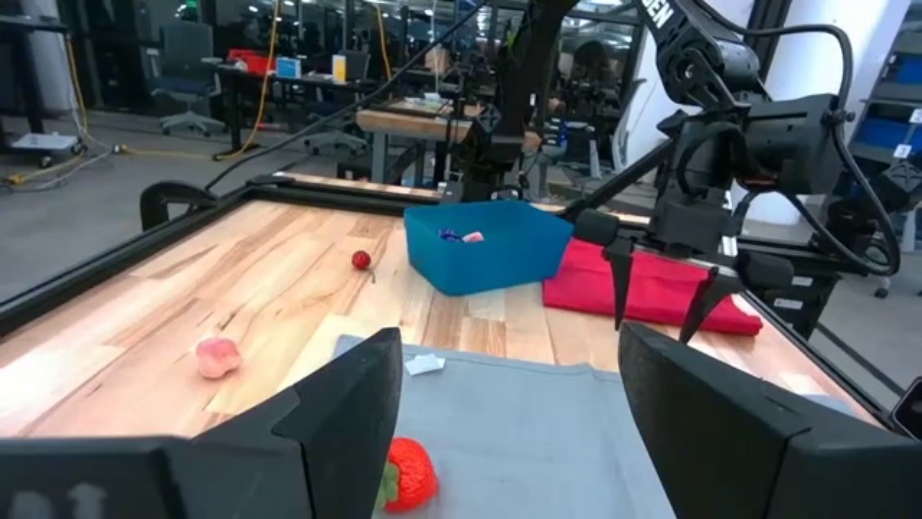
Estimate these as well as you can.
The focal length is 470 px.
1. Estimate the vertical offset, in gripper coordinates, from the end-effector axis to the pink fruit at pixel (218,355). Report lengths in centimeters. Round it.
It's 13 cm down in the gripper's frame.
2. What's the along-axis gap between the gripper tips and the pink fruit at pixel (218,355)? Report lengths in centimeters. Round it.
21 cm.
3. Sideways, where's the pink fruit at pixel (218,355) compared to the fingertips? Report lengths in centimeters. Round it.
Around 20 cm to the left.
